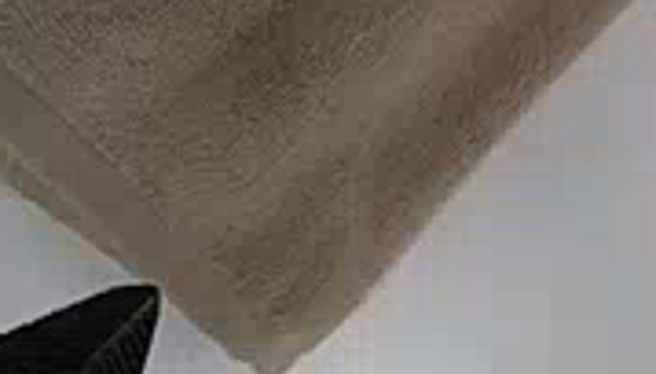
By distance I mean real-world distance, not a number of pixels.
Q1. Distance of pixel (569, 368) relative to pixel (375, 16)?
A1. Around 16.0 cm.

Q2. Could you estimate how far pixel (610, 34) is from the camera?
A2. Around 27.0 cm.

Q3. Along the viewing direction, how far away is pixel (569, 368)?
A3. Around 30.8 cm.

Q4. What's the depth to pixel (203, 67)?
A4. Around 24.4 cm.

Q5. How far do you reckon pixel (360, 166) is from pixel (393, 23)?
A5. Around 4.8 cm.

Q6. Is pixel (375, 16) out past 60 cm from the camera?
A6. No.

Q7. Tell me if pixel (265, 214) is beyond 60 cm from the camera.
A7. No.

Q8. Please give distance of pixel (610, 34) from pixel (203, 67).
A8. Around 14.0 cm.

